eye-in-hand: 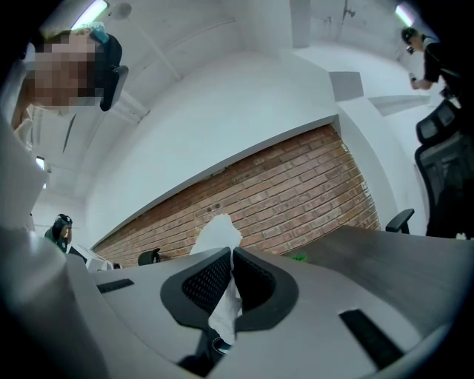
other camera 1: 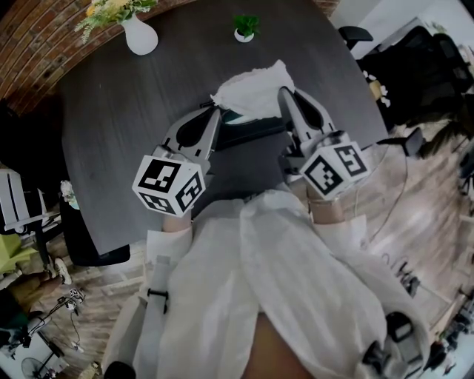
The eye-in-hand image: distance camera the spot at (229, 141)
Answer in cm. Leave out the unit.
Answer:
67.5
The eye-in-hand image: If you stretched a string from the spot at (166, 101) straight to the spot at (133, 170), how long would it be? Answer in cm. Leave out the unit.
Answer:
90.2
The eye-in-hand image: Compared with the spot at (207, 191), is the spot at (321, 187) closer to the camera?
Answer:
Yes
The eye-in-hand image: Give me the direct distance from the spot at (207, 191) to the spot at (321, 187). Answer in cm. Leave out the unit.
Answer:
78.4
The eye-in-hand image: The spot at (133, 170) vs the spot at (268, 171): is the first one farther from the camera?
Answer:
Yes
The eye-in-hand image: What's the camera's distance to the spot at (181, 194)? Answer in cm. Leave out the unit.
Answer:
86.3
